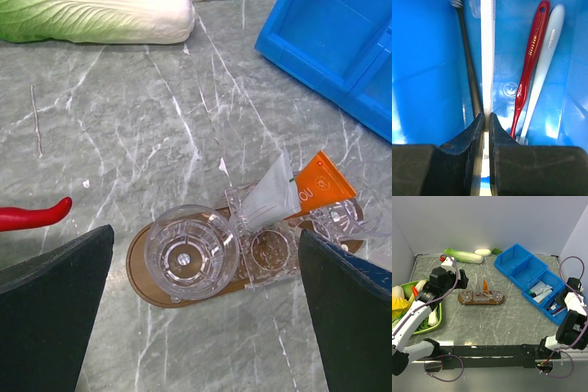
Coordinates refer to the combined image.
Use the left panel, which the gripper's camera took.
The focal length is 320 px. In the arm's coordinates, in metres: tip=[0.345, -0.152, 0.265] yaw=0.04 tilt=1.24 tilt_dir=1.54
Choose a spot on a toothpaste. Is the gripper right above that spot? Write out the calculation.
Toothpaste: pixel (322, 186)
Where the gripper would land: (174, 282)
Offset right in the image ≈ 0.114 m
Offset up in the image ≈ 0.071 m
Image right, in the arm's axes = (cos(yaw), sin(yaw)) = (cos(0.04), sin(0.04)) = (0.999, 0.040)
Image up, in the arm's axes = (-sin(yaw), cos(yaw)) = (-0.040, 0.999)
Move = offset right * image right + offset up * image up = 0.114 * (0.999, 0.040) + 0.071 * (-0.040, 0.999) = (0.111, 0.075) m
New position = tip + move = (0.345, -0.152) + (0.111, 0.075) = (0.456, -0.077) m
Length of the move = sqrt(0.111^2 + 0.075^2) = 0.134 m
Lined up (within 0.02 m)? 0.134 >= 0.02, so no
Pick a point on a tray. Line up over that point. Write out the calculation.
Tray: pixel (139, 269)
Where the gripper would land: (174, 282)
Offset right in the image ≈ -0.039 m
Offset up in the image ≈ 0.013 m
Image right, in the arm's axes = (cos(yaw), sin(yaw)) = (cos(0.04), sin(0.04)) = (0.999, 0.040)
Image up, in the arm's axes = (-sin(yaw), cos(yaw)) = (-0.040, 0.999)
Move = offset right * image right + offset up * image up = -0.039 * (0.999, 0.040) + 0.013 * (-0.040, 0.999) = (-0.039, 0.011) m
New position = tip + move = (0.345, -0.152) + (-0.039, 0.011) = (0.306, -0.141) m
Length of the move = sqrt((-0.039)^2 + 0.011^2) = 0.041 m
Lined up to begin with (within 0.02 m)? 0.041 >= 0.02, so no
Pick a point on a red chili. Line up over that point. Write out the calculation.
Red chili: pixel (7, 219)
Where the gripper would land: (174, 282)
Offset right in the image ≈ -0.143 m
Offset up in the image ≈ 0.037 m
Image right, in the arm's axes = (cos(yaw), sin(yaw)) = (cos(0.04), sin(0.04)) = (0.999, 0.040)
Image up, in the arm's axes = (-sin(yaw), cos(yaw)) = (-0.040, 0.999)
Move = offset right * image right + offset up * image up = -0.143 * (0.999, 0.040) + 0.037 * (-0.040, 0.999) = (-0.144, 0.031) m
New position = tip + move = (0.345, -0.152) + (-0.144, 0.031) = (0.201, -0.121) m
Length of the move = sqrt((-0.144)^2 + 0.031^2) = 0.147 m
Lined up to begin with (within 0.02 m)? 0.147 >= 0.02, so no
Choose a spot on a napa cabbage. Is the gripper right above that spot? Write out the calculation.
Napa cabbage: pixel (80, 21)
Where the gripper would land: (174, 282)
Offset right in the image ≈ -0.140 m
Offset up in the image ≈ 0.317 m
Image right, in the arm's axes = (cos(yaw), sin(yaw)) = (cos(0.04), sin(0.04)) = (0.999, 0.040)
Image up, in the arm's axes = (-sin(yaw), cos(yaw)) = (-0.040, 0.999)
Move = offset right * image right + offset up * image up = -0.140 * (0.999, 0.040) + 0.317 * (-0.040, 0.999) = (-0.153, 0.311) m
New position = tip + move = (0.345, -0.152) + (-0.153, 0.311) = (0.192, 0.159) m
Length of the move = sqrt((-0.153)^2 + 0.311^2) = 0.347 m
Lined up (within 0.02 m)? 0.347 >= 0.02, so no
